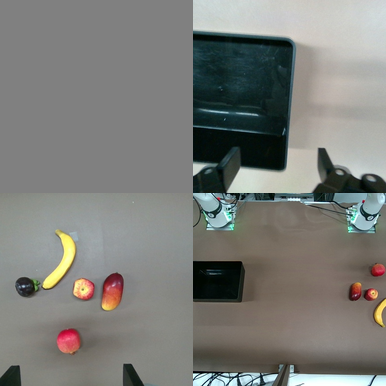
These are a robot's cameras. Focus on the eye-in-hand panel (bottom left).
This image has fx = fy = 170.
Tell the distance of the fingers tips to the apple seen at (84, 289).
Options: 234 millimeters | 371 millimeters
Answer:
371 millimeters
